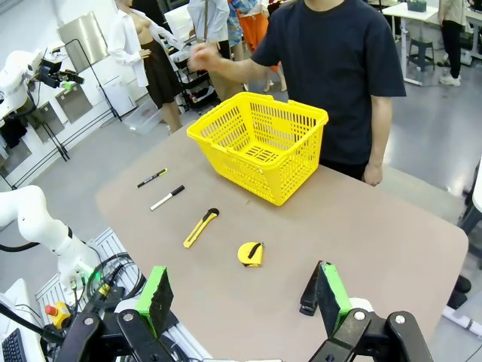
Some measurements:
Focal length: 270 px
Please tell me the depth of the tape measure near (251, 253) as seen from the camera. In centimeters, please. Round it.
Answer: 64
The tape measure near (251, 253) less wide than 10 centimeters? True or false?
Answer: True.
